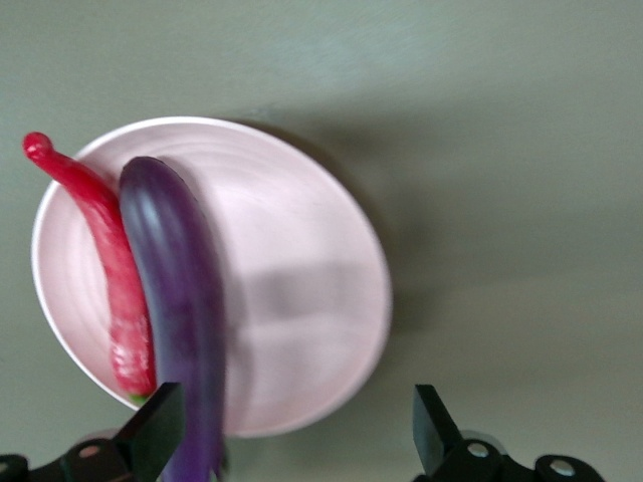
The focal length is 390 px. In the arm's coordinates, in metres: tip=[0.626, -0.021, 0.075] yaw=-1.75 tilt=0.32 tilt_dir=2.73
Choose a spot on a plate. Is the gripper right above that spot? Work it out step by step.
Plate: pixel (306, 280)
Going straight down, the gripper lands at: (315, 302)
Error right in the image ~ -0.004 m
Error up in the image ~ 0.013 m
Image right, in the arm's axes = (cos(yaw), sin(yaw)) = (cos(-1.75), sin(-1.75)) = (-0.178, -0.984)
Image up, in the arm's axes = (-sin(yaw), cos(yaw)) = (0.984, -0.178)
Move = error right * image right + error up * image up = -0.004 * (-0.178, -0.984) + 0.013 * (0.984, -0.178) = (0.014, 0.002) m
Goal = tip + move = (0.626, -0.021) + (0.014, 0.002) = (0.640, -0.019) m
Distance to move = sqrt(0.014**2 + 0.002**2) = 0.014 m
Lined up (within 0.02 m)? 0.014 < 0.02, so yes
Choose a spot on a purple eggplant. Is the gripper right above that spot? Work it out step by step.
Purple eggplant: pixel (168, 233)
Going straight down, the gripper lands at: (315, 302)
Error right in the image ~ -0.064 m
Error up in the image ~ 0.057 m
Image right, in the arm's axes = (cos(yaw), sin(yaw)) = (cos(-1.75), sin(-1.75)) = (-0.178, -0.984)
Image up, in the arm's axes = (-sin(yaw), cos(yaw)) = (0.984, -0.178)
Move = error right * image right + error up * image up = -0.064 * (-0.178, -0.984) + 0.057 * (0.984, -0.178) = (0.067, 0.053) m
Goal = tip + move = (0.626, -0.021) + (0.067, 0.053) = (0.693, 0.032) m
Distance to move = sqrt(0.067**2 + 0.053**2) = 0.085 m
Lined up (within 0.02 m)? 0.085 >= 0.02, so no
